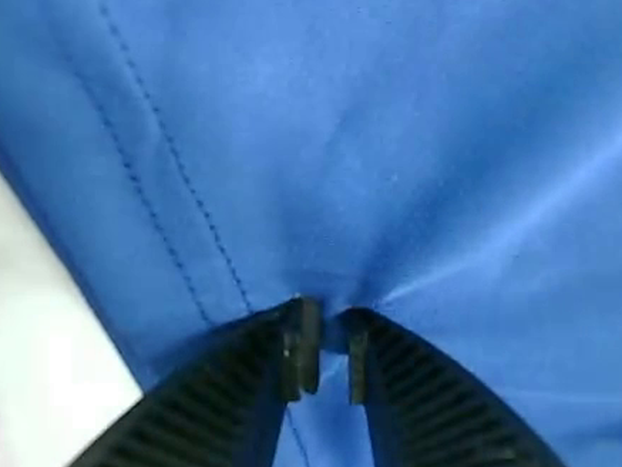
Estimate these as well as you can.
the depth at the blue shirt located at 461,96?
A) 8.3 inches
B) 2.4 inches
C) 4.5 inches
C)
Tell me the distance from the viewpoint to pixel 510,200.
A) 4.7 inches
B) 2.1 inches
A)
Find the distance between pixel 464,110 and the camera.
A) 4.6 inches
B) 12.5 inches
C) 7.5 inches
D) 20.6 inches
A)
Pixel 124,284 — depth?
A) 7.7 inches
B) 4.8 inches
B)
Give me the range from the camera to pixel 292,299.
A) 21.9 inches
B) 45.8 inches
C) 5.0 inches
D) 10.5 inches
C)
